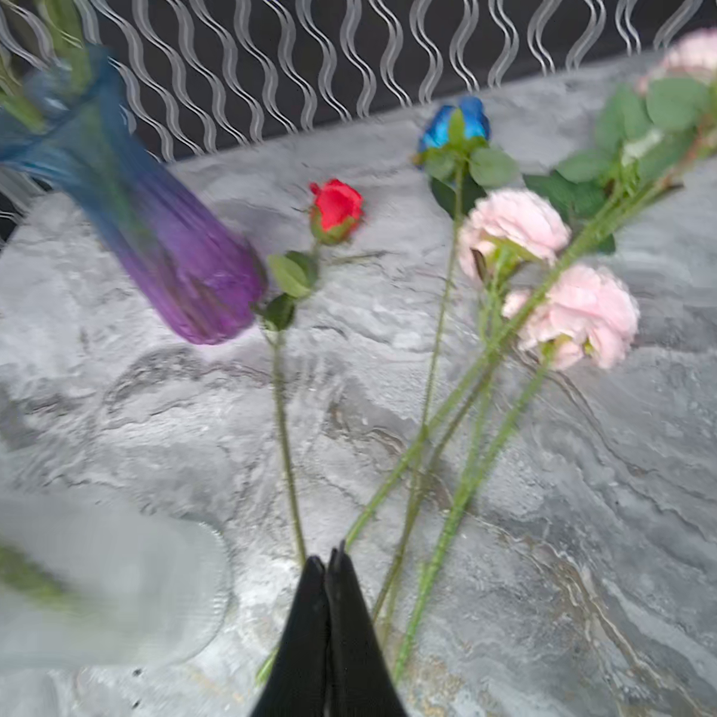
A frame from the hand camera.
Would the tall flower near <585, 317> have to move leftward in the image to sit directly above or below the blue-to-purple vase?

Yes

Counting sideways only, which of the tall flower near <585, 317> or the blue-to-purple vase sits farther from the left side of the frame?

The tall flower

